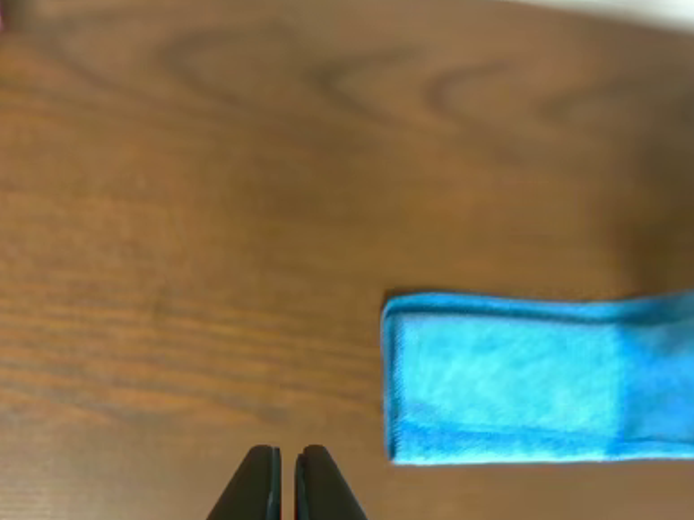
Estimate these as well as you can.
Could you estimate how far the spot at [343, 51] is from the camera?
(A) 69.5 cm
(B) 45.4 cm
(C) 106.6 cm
B
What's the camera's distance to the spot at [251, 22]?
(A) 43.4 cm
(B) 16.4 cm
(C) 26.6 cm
A
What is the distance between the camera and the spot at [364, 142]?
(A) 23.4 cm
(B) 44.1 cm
B
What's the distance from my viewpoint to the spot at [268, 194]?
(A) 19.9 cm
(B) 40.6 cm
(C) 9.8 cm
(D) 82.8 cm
B
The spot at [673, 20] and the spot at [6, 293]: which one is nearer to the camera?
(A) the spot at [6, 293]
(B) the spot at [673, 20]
A
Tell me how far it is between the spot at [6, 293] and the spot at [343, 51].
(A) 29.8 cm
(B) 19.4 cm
A
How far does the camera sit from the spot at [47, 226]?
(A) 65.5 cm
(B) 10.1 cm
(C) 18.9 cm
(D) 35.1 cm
D
